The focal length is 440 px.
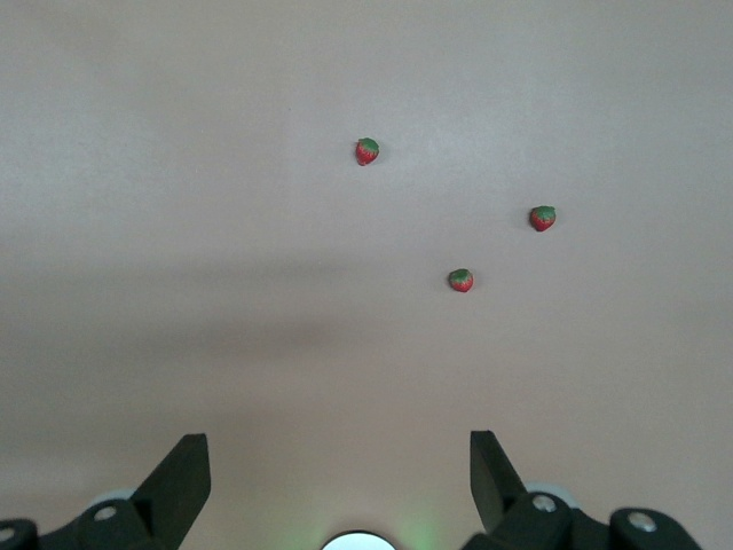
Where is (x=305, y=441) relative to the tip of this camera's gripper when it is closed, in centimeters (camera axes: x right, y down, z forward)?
(-9.2, 20.5, 54.6)

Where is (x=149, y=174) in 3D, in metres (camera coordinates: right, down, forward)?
(-0.313, -0.145, 0.628)

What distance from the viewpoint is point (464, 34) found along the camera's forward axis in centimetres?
58.9

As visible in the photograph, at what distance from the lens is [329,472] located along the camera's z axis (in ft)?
2.37

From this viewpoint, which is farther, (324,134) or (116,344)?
(116,344)

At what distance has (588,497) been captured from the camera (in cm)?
72.6

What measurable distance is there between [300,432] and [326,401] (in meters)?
0.07

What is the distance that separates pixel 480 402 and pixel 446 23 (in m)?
0.55

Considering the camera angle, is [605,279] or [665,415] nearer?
[605,279]

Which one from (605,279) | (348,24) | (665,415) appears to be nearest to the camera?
(348,24)

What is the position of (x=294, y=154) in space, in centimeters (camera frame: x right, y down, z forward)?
(-10.4, -17.2, 62.1)

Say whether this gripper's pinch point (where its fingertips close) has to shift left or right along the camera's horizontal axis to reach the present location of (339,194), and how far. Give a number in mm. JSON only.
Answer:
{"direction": "left", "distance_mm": 32}

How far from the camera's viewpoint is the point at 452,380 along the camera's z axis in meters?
0.69

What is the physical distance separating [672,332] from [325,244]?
54.3 cm

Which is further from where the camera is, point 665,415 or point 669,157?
point 665,415

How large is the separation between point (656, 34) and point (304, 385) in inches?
27.59

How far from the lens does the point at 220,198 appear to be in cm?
63.4

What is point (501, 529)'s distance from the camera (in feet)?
0.32

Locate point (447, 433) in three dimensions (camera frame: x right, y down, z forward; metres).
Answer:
(0.124, 0.250, 0.706)

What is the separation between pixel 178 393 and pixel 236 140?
399 mm

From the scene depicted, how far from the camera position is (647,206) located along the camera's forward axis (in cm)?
63.3

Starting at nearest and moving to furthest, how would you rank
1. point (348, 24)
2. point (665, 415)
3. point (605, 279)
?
1. point (348, 24)
2. point (605, 279)
3. point (665, 415)

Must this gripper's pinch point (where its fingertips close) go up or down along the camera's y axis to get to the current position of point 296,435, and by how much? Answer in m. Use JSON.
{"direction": "down", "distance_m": 0.195}

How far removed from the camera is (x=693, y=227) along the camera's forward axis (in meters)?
0.64

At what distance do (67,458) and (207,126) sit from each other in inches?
22.98

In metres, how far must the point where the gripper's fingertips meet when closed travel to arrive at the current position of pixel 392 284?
0.50

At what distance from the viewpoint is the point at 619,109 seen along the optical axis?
0.61 meters
